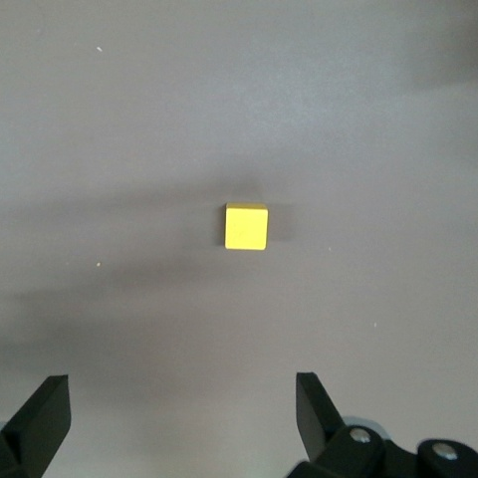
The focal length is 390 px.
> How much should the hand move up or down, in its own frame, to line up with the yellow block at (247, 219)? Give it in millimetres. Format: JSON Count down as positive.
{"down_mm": -50}
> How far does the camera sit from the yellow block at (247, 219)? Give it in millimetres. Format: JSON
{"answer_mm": 467}
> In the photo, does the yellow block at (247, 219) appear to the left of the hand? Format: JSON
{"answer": false}
